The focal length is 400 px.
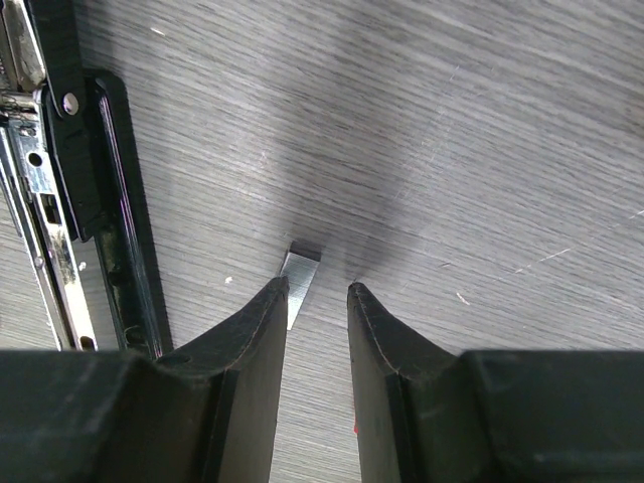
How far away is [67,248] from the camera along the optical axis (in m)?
0.124

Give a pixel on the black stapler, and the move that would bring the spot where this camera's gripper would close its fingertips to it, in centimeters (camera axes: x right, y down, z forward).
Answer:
[95, 191], offset (-7.0, -3.4, -2.4)

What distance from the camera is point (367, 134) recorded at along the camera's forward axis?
0.129 meters

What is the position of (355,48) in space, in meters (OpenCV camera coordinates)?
(0.010, -0.057, 0.117)

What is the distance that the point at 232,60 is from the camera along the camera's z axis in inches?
4.74

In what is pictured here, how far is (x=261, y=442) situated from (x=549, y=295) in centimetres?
12.8

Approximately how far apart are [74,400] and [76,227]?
0.346 ft

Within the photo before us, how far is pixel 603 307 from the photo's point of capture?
0.159 metres

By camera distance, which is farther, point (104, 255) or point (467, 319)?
point (467, 319)

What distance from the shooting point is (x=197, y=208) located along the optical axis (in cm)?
14.6

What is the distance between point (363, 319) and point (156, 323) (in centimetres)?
10.7

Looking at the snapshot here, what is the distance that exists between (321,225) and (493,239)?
64 millimetres

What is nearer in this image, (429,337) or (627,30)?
(627,30)

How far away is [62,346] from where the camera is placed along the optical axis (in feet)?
0.485

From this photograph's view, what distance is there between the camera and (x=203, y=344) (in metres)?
0.084

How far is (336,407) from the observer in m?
0.197

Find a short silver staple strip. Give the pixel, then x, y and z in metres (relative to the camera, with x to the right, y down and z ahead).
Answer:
(301, 270), at (-0.009, 0.011, 0.154)

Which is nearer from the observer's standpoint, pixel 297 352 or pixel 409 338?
pixel 409 338

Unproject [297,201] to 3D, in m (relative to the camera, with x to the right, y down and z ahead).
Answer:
(-0.009, -0.014, 0.143)
